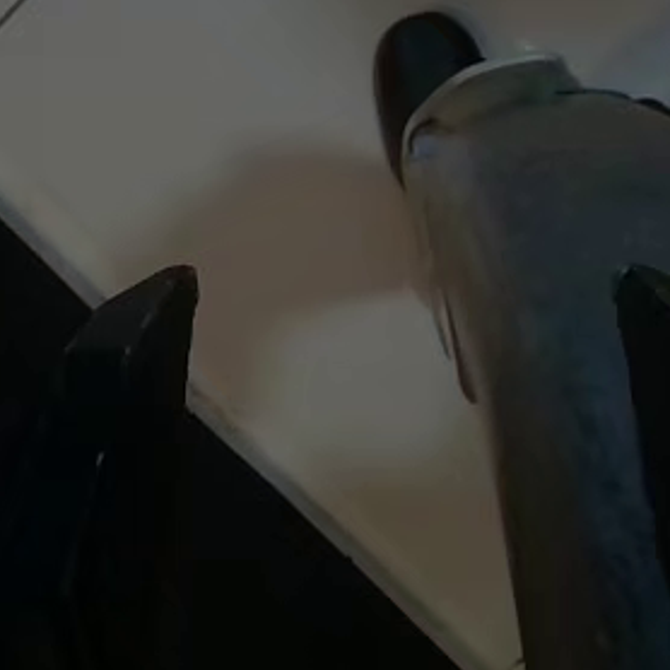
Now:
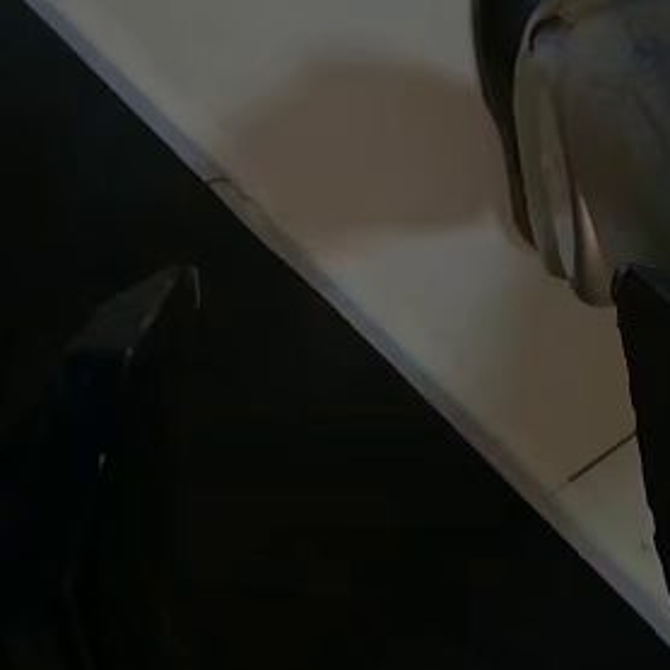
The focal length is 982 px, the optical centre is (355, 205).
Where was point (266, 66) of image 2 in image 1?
[211, 217]
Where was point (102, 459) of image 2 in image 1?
on the gripper
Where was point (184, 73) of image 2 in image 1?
[131, 224]
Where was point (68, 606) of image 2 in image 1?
on the gripper
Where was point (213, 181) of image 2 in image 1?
hidden
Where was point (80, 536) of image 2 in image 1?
on the gripper
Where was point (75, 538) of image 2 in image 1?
on the gripper
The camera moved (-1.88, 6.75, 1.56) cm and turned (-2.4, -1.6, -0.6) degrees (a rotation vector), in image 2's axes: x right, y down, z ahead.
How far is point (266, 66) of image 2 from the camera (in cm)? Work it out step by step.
Match in image 1: (211, 217)
Lens distortion: small
Without the rotation = (211, 217) rotated by (2.4, 1.6, 0.6) degrees = (239, 175)
Disparity in y = 175 - 66 = 109 px
Pixels from centre = 175 - 205 = -30 px
Depth = (focal length · move down - pixels from centre · move ahead) / disparity = (982 · 6.75 - (-30) · 1.56) / 109 = (6628.5 - (-46.8)) / 109 = 6675.3 / 109 = 61.2 cm
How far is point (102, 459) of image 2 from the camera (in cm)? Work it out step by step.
Match in image 1: it moves with the camera, so can't triangulate
Depth ≈ 7.6 cm
